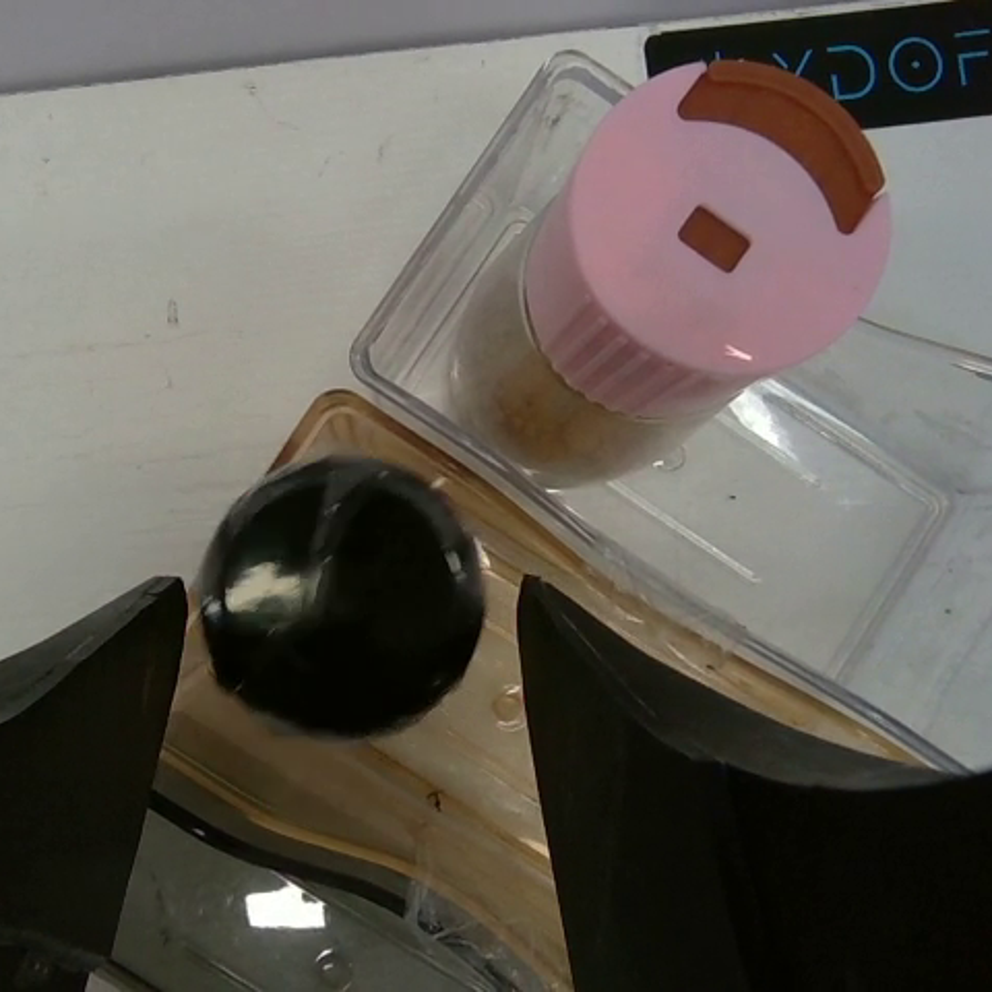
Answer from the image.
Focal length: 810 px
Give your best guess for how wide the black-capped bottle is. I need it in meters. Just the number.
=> 0.041
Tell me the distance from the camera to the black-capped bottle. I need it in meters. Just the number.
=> 0.112
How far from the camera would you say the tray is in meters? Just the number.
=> 0.224
